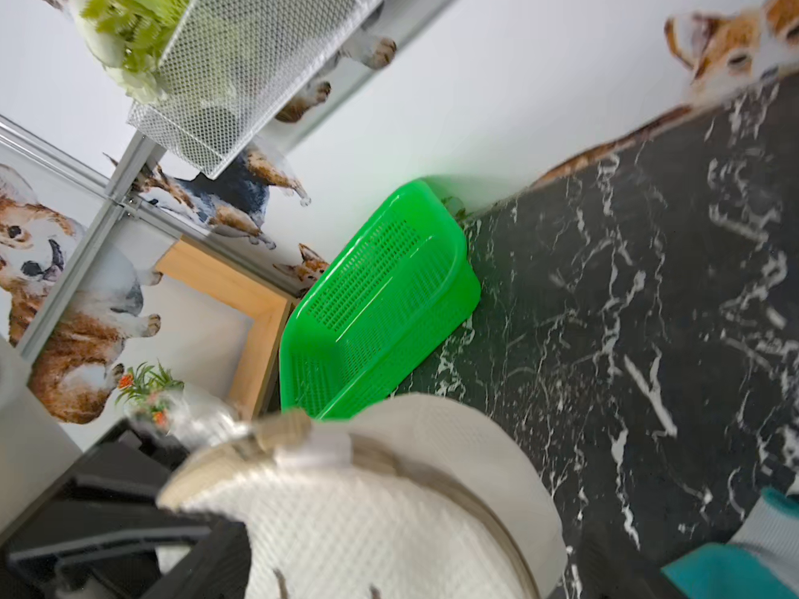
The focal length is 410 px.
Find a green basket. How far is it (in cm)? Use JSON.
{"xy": [392, 297], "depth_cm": 72.7}
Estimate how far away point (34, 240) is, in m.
0.72
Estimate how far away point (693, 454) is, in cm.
33.6
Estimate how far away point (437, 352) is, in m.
0.60
